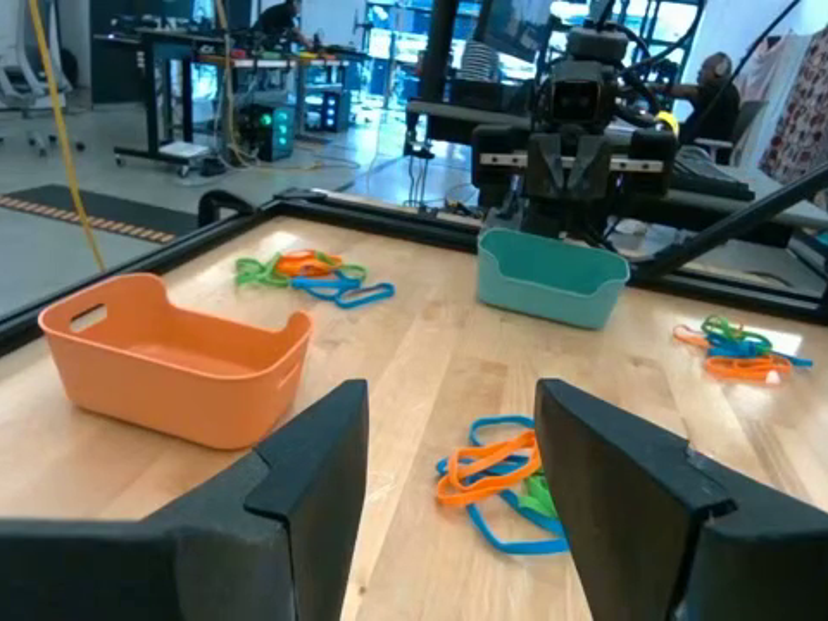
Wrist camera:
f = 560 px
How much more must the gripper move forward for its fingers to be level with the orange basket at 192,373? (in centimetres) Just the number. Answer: 17.6
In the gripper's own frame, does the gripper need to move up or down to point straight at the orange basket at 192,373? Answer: down
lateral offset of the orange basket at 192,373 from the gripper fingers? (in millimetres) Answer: left 124
